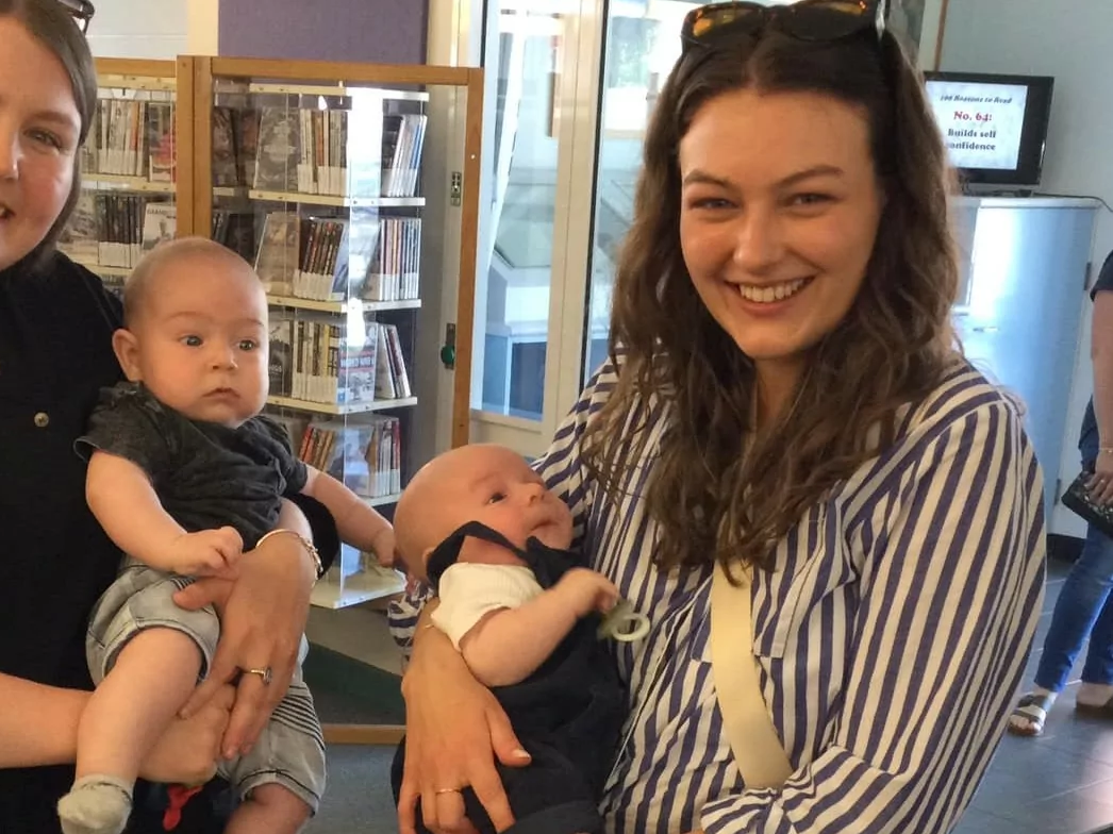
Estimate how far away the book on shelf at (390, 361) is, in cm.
455.9
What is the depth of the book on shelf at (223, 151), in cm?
436.3
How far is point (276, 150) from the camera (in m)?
4.312
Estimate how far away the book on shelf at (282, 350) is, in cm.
453.9
